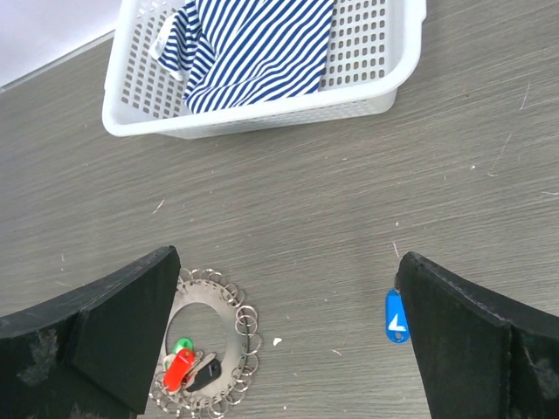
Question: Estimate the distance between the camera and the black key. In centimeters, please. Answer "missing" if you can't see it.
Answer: 41.3 centimetres

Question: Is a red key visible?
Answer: yes

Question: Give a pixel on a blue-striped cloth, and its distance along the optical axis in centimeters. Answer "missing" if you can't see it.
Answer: (x=251, y=44), 44.3 centimetres

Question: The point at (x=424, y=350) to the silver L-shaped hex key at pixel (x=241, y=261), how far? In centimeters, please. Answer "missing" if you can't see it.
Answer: missing

